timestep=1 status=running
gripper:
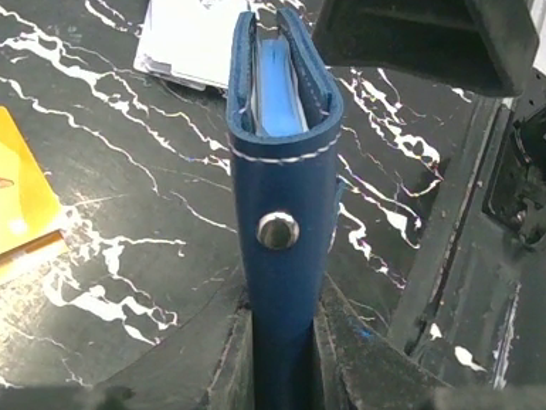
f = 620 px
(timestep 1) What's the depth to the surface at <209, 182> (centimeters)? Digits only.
43.1
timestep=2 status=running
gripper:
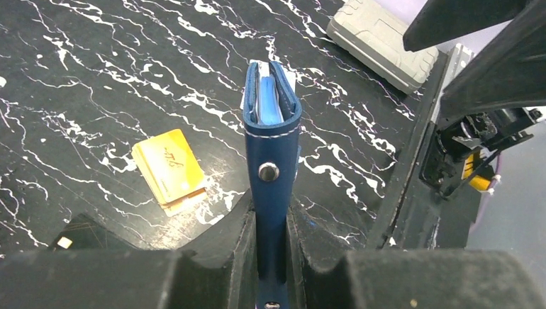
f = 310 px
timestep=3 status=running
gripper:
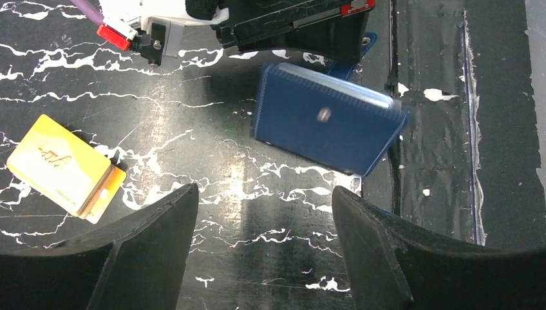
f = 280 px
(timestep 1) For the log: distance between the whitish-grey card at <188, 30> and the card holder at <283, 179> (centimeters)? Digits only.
39.1
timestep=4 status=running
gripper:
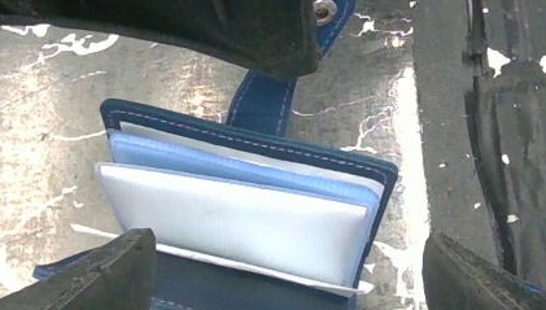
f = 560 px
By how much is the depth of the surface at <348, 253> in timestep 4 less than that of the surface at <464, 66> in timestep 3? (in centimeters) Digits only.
9.8
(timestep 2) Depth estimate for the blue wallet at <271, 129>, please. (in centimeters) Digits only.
8.9
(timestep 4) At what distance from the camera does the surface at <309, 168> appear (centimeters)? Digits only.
16.6
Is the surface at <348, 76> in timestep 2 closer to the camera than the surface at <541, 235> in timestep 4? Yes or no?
No
